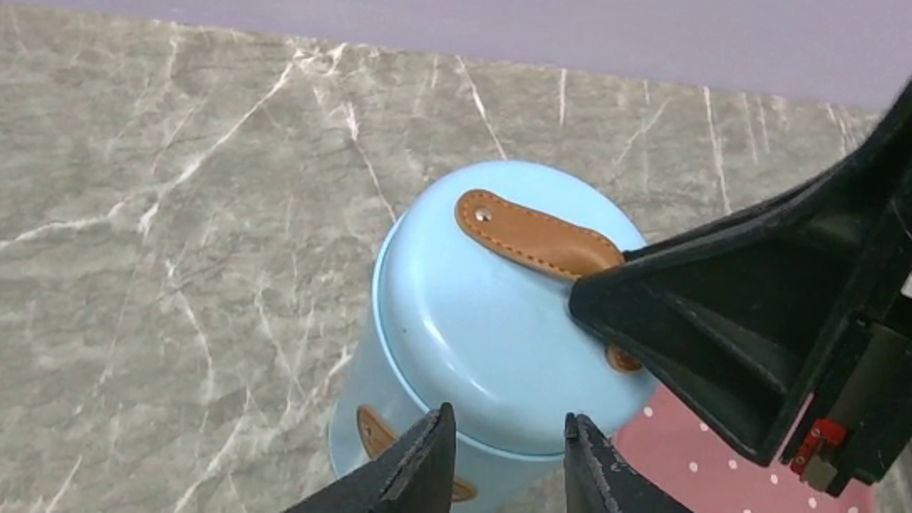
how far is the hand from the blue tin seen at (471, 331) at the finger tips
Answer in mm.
59 millimetres

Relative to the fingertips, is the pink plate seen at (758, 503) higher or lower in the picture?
Lower

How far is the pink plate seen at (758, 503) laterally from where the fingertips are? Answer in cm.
14.5 centimetres right

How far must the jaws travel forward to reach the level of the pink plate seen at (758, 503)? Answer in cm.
10.7 centimetres

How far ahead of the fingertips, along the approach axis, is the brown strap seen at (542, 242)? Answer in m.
0.082 metres

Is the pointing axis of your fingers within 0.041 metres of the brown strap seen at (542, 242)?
Yes

